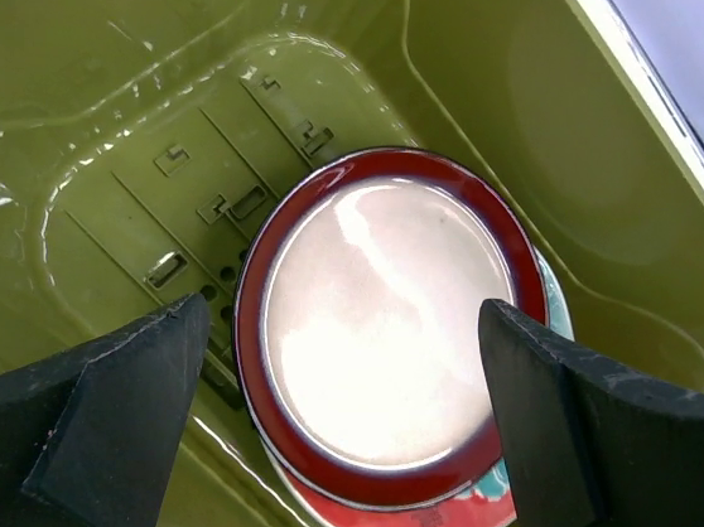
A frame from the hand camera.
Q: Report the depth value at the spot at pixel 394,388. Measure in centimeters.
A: 27.5
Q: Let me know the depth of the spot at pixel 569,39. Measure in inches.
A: 9.1
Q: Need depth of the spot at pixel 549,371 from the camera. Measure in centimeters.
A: 9.3
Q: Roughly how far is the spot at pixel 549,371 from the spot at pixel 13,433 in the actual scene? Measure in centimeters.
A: 8.8
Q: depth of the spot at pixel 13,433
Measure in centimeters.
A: 7.0
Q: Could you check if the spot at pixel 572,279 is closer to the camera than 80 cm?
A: yep
